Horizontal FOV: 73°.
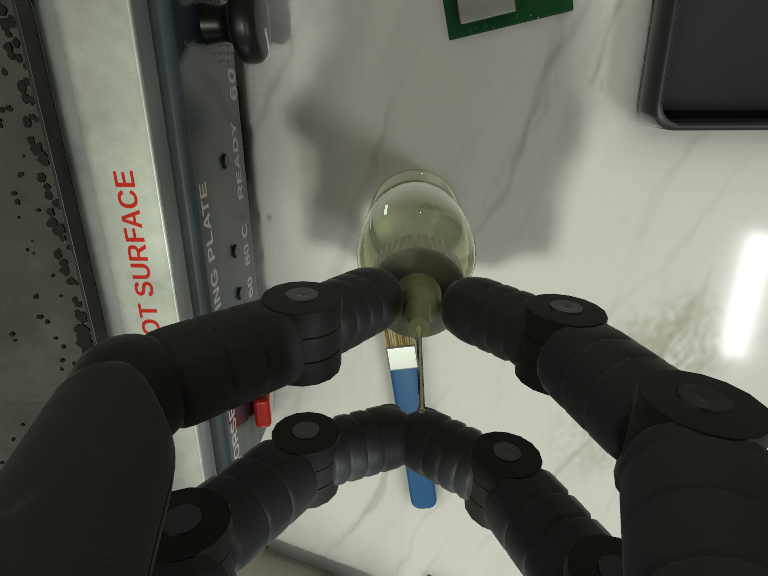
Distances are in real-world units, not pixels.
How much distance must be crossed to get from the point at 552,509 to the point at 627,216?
147 millimetres

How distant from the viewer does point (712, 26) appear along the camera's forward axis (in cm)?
18.4

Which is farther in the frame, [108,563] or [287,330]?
[287,330]

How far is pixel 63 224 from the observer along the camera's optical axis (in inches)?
5.74

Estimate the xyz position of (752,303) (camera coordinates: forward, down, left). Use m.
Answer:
(0.223, 0.007, -0.158)

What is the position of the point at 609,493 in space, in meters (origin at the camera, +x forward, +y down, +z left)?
(0.262, 0.103, -0.113)

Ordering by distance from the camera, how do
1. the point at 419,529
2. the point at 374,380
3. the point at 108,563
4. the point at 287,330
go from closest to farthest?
1. the point at 108,563
2. the point at 287,330
3. the point at 374,380
4. the point at 419,529

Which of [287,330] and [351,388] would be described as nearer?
[287,330]

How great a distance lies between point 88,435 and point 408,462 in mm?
84

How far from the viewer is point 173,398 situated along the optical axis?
0.08 metres

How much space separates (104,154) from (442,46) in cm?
12.3

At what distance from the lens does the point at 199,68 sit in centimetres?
16.1

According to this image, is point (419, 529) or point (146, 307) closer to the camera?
point (146, 307)

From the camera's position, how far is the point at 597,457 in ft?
0.83

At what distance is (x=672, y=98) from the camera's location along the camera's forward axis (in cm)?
19.3

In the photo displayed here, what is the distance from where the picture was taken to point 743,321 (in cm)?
22.6

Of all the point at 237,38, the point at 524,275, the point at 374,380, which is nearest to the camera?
the point at 237,38

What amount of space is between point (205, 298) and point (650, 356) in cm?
13.2

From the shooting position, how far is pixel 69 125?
0.14m

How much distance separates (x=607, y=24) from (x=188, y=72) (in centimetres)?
14.6

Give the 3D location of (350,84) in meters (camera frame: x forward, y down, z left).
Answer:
(0.200, -0.078, 0.013)

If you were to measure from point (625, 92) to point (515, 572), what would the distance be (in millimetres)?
245

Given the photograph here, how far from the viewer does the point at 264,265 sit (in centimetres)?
22.8
